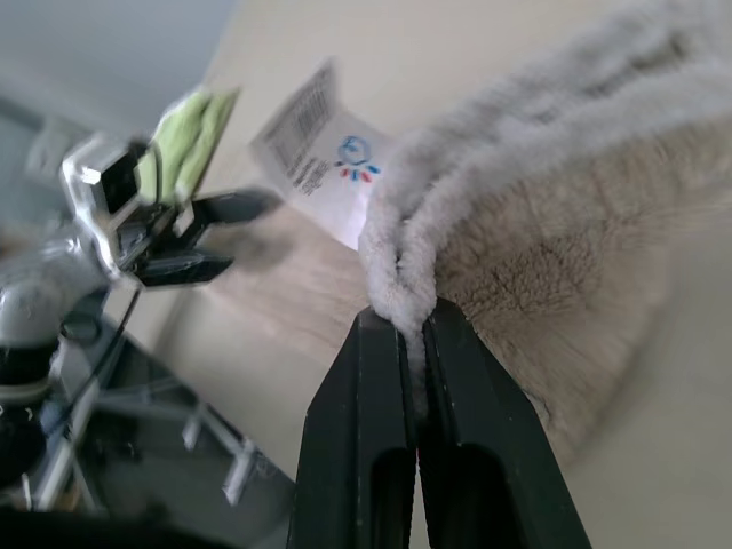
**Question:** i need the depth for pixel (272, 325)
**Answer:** 309 millimetres.

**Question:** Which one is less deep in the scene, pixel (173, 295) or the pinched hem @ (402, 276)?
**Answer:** The pinched hem @ (402, 276).

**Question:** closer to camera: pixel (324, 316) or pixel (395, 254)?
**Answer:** Pixel (395, 254).

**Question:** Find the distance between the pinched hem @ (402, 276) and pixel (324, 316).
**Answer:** 189 millimetres.

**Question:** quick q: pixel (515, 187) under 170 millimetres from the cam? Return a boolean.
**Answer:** True

